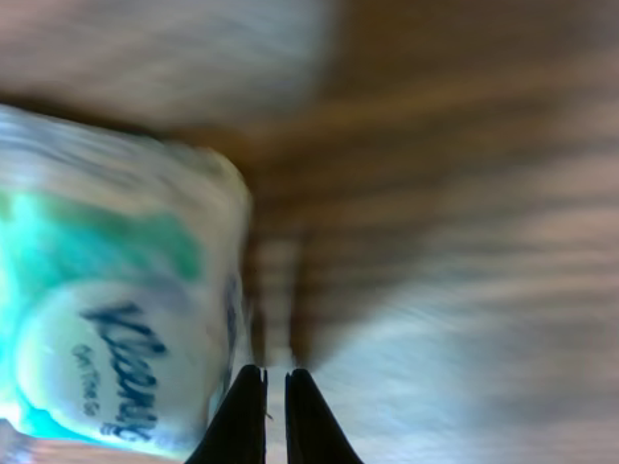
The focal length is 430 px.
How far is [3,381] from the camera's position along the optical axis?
0.236 ft

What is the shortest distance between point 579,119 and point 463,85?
0.057ft

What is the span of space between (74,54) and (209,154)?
0.025 meters

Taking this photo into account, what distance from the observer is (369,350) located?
0.094 m

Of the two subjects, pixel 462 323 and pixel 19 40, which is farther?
pixel 462 323

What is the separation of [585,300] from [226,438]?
67 millimetres

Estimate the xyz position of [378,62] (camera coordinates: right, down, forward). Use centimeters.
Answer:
(1.0, -2.4, 6.1)

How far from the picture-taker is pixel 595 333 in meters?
0.085

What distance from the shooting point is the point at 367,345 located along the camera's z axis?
93mm

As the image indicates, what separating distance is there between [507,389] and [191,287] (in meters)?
0.072

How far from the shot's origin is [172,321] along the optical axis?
0.235 ft

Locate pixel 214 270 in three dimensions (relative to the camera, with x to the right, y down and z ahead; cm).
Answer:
(-1.6, 0.7, 7.4)

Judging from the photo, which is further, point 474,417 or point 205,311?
point 474,417

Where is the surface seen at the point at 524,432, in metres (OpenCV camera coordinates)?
(0.051, 0.048, 0.104)

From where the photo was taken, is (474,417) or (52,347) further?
(474,417)

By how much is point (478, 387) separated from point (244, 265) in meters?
0.059

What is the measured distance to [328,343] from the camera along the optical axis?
94 mm

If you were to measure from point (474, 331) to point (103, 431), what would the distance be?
7.2cm

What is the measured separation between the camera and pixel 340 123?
67 millimetres

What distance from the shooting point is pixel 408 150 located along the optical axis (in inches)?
2.68

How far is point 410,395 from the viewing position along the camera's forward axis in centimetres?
10.1
